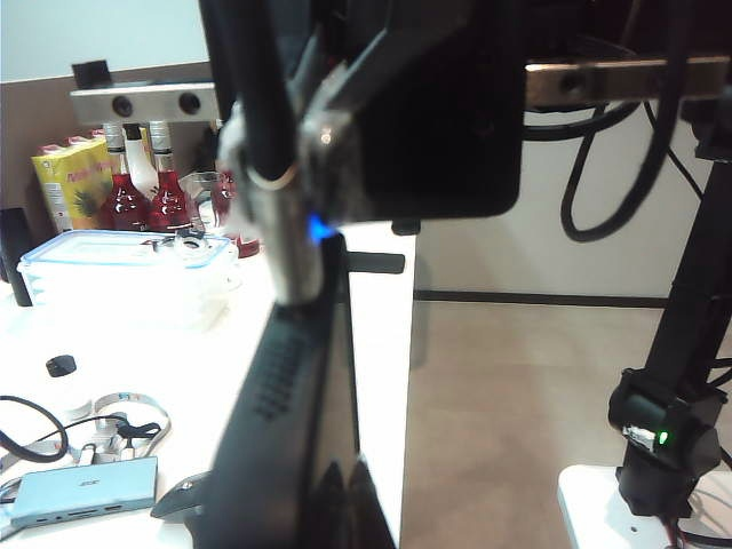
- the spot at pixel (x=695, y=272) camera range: 41.4 centimetres.
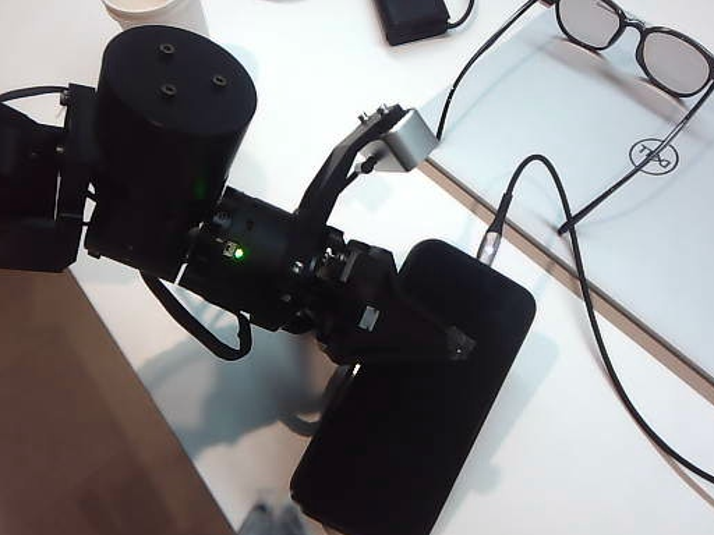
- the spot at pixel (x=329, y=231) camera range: 32.0 centimetres.
